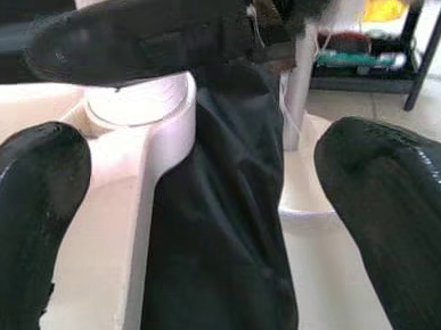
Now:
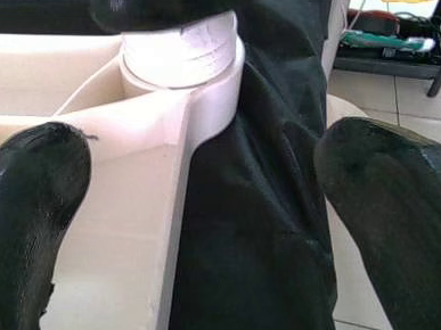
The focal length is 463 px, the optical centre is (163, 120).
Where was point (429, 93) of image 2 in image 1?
[405, 107]
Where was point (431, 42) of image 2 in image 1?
[402, 58]
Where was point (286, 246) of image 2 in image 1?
[242, 275]
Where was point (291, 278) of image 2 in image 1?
[247, 304]
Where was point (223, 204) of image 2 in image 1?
[185, 239]
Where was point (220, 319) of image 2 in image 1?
out of view
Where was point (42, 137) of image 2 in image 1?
on the gripper
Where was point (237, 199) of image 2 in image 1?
[198, 234]
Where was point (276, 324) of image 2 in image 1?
out of view
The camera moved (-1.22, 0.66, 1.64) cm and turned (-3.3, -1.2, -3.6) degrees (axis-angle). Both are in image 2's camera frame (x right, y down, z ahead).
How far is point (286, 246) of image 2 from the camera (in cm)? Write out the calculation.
In image 1: (242, 275)
Lens distortion: small
Corrected for the turn = (242, 275) rotated by (3.3, 1.2, 3.6) degrees = (242, 251)
Shift in x = 242 - 286 = -44 px
Pixels from centre = 242 - 163 = 79 px
Depth = (focal length * move right - pixels from centre * move ahead) / shift = (463 * (-1.22) - 79 * 1.64) / (-44) = (-564.86 - 129.56) / (-44) = -694.42 / (-44) = 15.8 cm
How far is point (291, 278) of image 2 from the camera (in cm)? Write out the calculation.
In image 1: (247, 304)
Lens distortion: small
Corrected for the turn = (247, 304) rotated by (3.3, 1.2, 3.6) degrees = (244, 279)
Shift in x = 244 - 291 = -47 px
Pixels from centre = 244 - 163 = 81 px
Depth = (focal length * move right - pixels from centre * move ahead) / shift = (463 * (-1.22) - 81 * 1.64) / (-47) = (-564.86 - 132.84) / (-47) = -697.7 / (-47) = 14.8 cm
